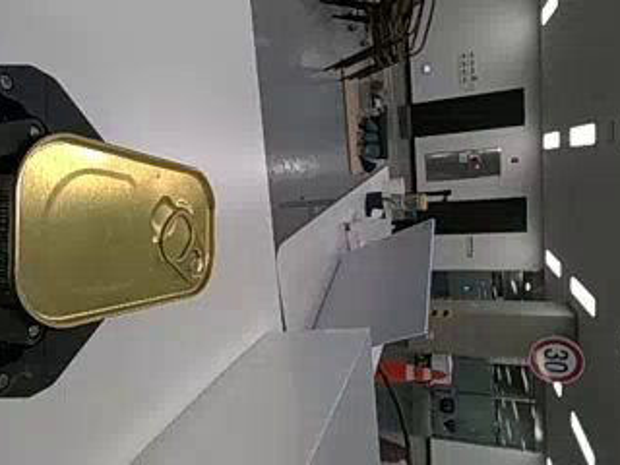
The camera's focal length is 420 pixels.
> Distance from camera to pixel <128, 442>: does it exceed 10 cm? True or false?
true
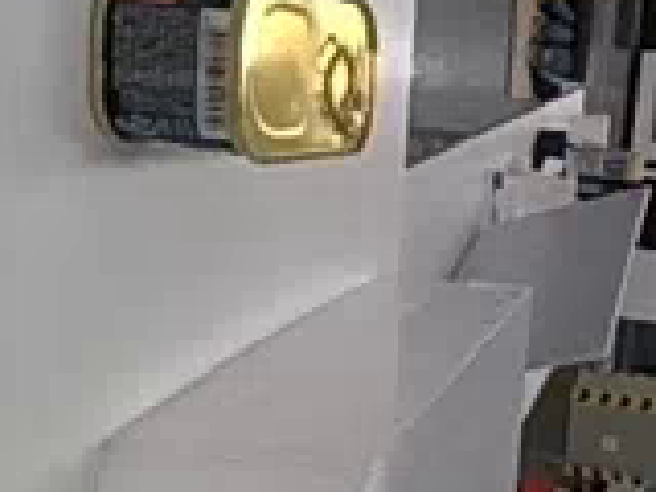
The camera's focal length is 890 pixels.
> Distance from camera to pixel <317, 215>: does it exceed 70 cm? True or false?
false
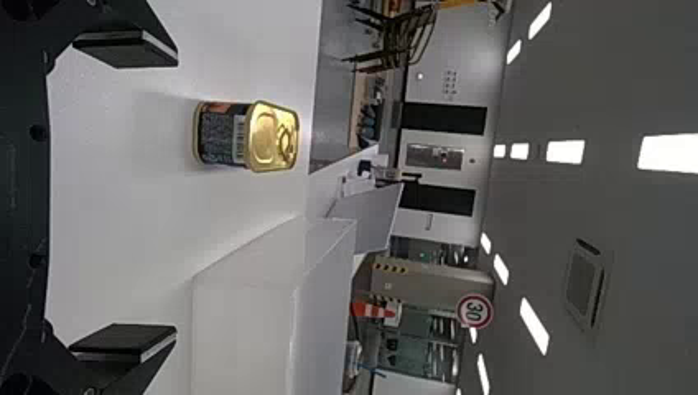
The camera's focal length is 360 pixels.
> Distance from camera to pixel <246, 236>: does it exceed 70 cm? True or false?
false
